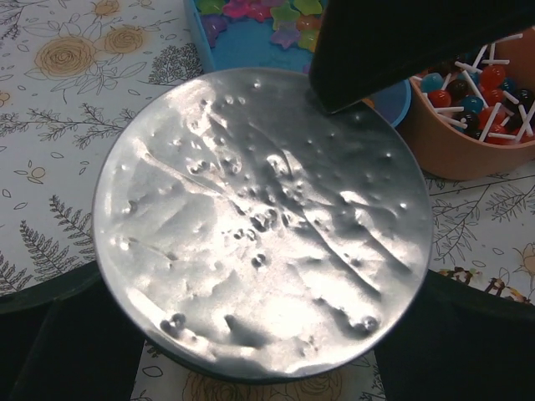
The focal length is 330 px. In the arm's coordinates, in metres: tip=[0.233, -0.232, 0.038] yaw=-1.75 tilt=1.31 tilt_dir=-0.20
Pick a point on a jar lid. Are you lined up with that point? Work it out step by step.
Jar lid: at (262, 223)
Spot straight below the gripper: (257, 243)
Gap right in the picture ≈ -0.006 m
Gap up in the picture ≈ -0.018 m (measured parallel to the ground, though from here the point appears above the landing spot)
Picture right, in the arm's axes = (cos(yaw), sin(yaw)) = (cos(-1.75), sin(-1.75)) = (-0.178, -0.984)
Picture up, in the arm's axes = (-sin(yaw), cos(yaw)) = (0.984, -0.178)
Move = gap right * picture right + gap up * picture up = -0.006 * (-0.178, -0.984) + (-0.018) * (0.984, -0.178) = (-0.017, 0.009) m
Goal = tip + move = (0.233, -0.232) + (-0.017, 0.009) = (0.216, -0.223) m
Length of the move = sqrt((-0.017)^2 + 0.009^2) = 0.019 m
Lined up (within 0.02 m)? 0.019 < 0.02, so yes
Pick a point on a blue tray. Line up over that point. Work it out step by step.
Blue tray: at (244, 45)
Spot straight below the gripper: (257, 243)
Gap right in the picture ≈ -0.010 m
Gap up in the picture ≈ 0.154 m
Picture right, in the arm's axes = (cos(yaw), sin(yaw)) = (cos(-1.75), sin(-1.75)) = (-0.178, -0.984)
Picture up, in the arm's axes = (-sin(yaw), cos(yaw)) = (0.984, -0.178)
Move = gap right * picture right + gap up * picture up = -0.010 * (-0.178, -0.984) + 0.154 * (0.984, -0.178) = (0.153, -0.018) m
Goal = tip + move = (0.233, -0.232) + (0.153, -0.018) = (0.386, -0.250) m
Length of the move = sqrt(0.153^2 + (-0.018)^2) = 0.154 m
Lined up already (within 0.02 m)? 0.154 >= 0.02, so no
